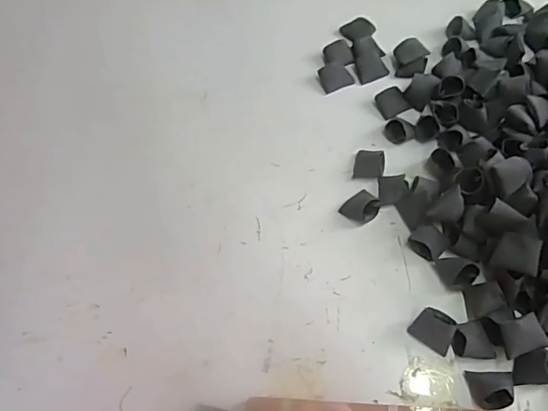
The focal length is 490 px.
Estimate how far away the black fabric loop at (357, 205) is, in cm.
57.7
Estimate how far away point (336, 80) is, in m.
0.673
